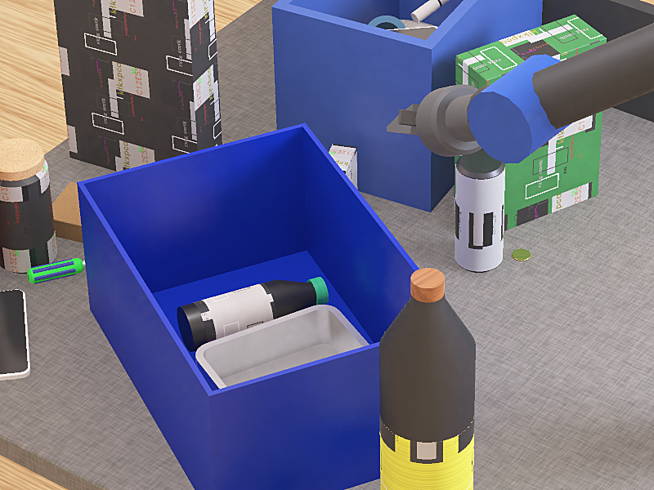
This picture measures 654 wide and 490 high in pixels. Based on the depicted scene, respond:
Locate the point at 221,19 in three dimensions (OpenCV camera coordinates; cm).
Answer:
(-19.9, -42.8, 451.9)

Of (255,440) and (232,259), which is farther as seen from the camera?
(232,259)

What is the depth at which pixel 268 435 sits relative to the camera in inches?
89.55

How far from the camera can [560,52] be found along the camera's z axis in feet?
8.520

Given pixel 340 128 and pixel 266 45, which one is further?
pixel 266 45

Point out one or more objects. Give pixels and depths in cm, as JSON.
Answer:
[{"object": "jar", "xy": [24, 207], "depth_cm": 259.2}, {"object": "screwdriver", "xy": [55, 270], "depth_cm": 263.1}]

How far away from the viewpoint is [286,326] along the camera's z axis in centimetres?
249.5

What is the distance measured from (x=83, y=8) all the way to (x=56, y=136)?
60.73 inches

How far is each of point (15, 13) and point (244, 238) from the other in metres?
2.040

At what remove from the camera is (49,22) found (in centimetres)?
452.3

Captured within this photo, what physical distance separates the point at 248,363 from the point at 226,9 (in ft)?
6.993

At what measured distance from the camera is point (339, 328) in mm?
2496

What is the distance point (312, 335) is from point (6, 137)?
1.803 metres

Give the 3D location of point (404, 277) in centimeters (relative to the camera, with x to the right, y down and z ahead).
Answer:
(7.8, 3.2, 239.4)

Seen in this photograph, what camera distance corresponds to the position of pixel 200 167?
254.4cm

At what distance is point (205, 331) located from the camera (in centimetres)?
250.4

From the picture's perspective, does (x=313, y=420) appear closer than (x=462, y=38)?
Yes

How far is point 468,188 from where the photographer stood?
101.02 inches
